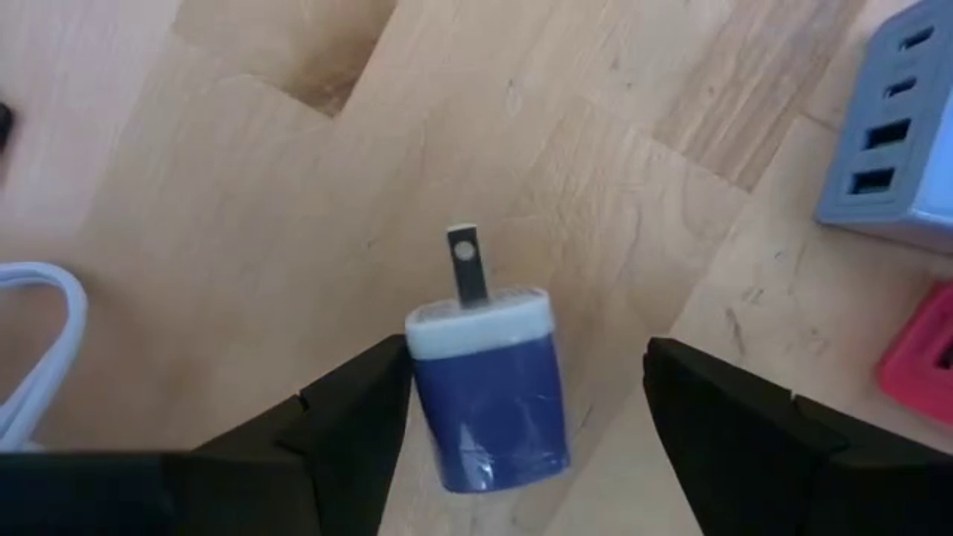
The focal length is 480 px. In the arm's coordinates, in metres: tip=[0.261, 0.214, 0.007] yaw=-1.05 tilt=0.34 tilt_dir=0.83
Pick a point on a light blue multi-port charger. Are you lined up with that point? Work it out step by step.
Light blue multi-port charger: at (897, 166)
Where the gripper would land: (526, 354)
Offset right in the image ~ 0.071 m
Offset up in the image ~ 0.040 m
Image right, in the arm's axes = (cos(yaw), sin(yaw)) = (cos(-1.05), sin(-1.05)) = (0.498, -0.867)
Image up, in the arm's axes = (-sin(yaw), cos(yaw)) = (0.867, 0.498)
Move = offset right * image right + offset up * image up = 0.071 * (0.498, -0.867) + 0.040 * (0.867, 0.498) = (0.070, -0.042) m
Goal = tip + move = (0.261, 0.214) + (0.070, -0.042) = (0.331, 0.172) m
Distance to move = sqrt(0.070**2 + (-0.042)**2) = 0.082 m
Lined up (within 0.02 m)? 0.082 >= 0.02, so no
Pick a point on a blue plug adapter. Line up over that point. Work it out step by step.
Blue plug adapter: at (490, 390)
Where the gripper would land: (526, 354)
Offset right in the image ~ -0.006 m
Offset up in the image ~ -0.002 m
Image right, in the arm's axes = (cos(yaw), sin(yaw)) = (cos(-1.05), sin(-1.05)) = (0.498, -0.867)
Image up, in the arm's axes = (-sin(yaw), cos(yaw)) = (0.867, 0.498)
Move = offset right * image right + offset up * image up = -0.006 * (0.498, -0.867) + (-0.002) * (0.867, 0.498) = (-0.005, 0.004) m
Goal = tip + move = (0.261, 0.214) + (-0.005, 0.004) = (0.256, 0.218) m
Distance to move = sqrt((-0.005)**2 + 0.004**2) = 0.006 m
Lined up before the move (within 0.02 m)? 0.006 < 0.02, so yes
